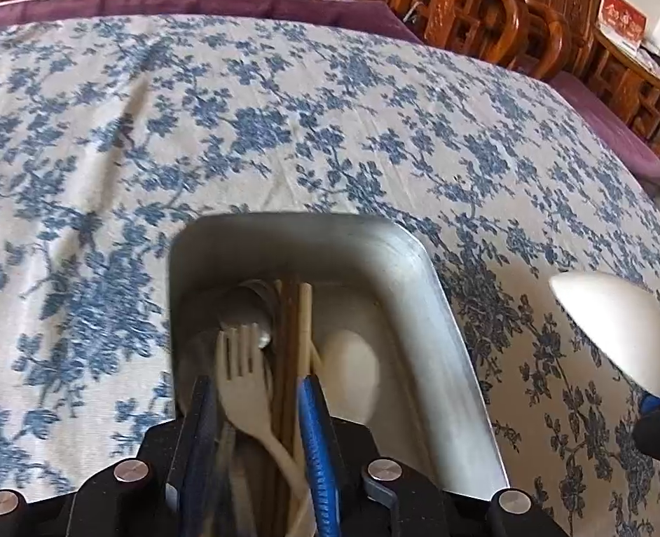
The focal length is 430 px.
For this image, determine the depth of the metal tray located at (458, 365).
About 17.9 centimetres

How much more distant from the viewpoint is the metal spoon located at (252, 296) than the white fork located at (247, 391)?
About 4.5 centimetres

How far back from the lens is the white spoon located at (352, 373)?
About 21.8 centimetres

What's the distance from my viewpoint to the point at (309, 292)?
About 22.2 centimetres

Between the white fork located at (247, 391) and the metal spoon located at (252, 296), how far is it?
About 6.0 centimetres

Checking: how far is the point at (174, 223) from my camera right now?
About 25.0 centimetres

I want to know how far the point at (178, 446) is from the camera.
About 8.4 centimetres

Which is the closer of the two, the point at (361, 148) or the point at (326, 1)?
The point at (361, 148)

